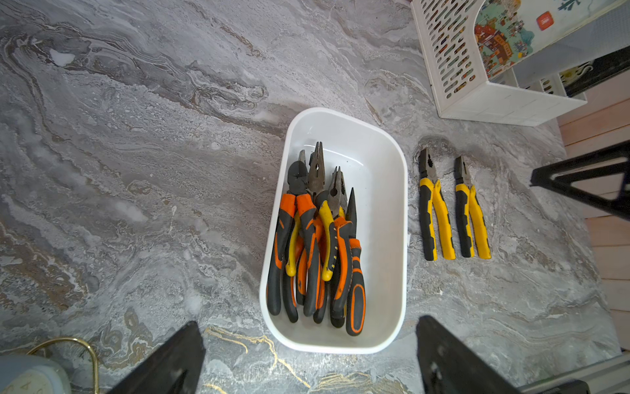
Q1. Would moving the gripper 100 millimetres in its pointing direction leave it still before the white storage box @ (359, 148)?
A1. Yes

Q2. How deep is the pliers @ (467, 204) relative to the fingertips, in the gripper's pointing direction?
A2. Approximately 0.274 metres

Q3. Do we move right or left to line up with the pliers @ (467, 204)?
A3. Right

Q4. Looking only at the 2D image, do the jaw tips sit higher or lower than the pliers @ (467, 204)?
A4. Lower

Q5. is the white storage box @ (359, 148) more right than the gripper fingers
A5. Yes

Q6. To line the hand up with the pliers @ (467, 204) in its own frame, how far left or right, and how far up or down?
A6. 0.271 metres to the right / 0.087 metres down

